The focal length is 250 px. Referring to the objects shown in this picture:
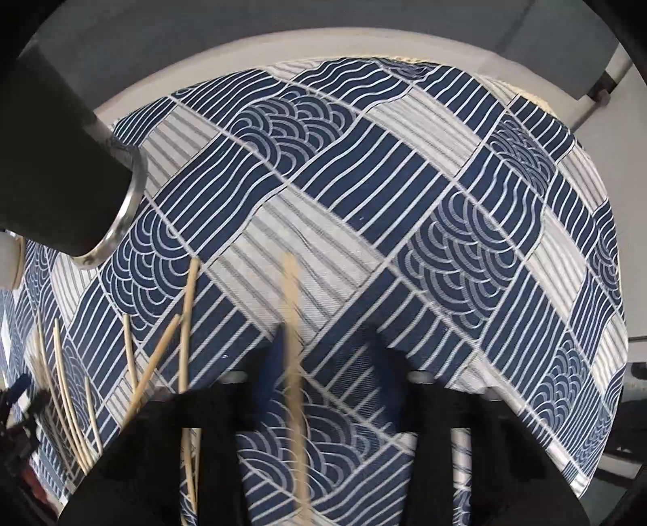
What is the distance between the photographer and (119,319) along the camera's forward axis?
0.130 m

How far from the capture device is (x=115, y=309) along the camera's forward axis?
0.132 metres

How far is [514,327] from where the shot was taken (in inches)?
4.86

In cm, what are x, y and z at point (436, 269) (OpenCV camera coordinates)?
(6.5, 0.0, 13.2)

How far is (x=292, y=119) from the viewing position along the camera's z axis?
0.505 ft

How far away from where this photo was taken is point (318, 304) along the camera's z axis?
13.0cm

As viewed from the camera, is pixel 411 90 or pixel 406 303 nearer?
pixel 406 303

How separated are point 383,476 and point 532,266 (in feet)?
0.563

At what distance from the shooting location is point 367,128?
0.490ft

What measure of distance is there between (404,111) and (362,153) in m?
0.058

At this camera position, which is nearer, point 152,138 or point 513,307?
point 513,307

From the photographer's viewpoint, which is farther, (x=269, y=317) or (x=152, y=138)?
(x=152, y=138)

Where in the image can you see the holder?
(60, 162)

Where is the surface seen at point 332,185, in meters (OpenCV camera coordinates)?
(0.006, -0.050, 0.143)

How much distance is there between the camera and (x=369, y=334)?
12.6 centimetres

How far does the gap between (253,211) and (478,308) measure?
147 millimetres

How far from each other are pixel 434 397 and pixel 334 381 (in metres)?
0.063

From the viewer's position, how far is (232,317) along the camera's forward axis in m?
0.130
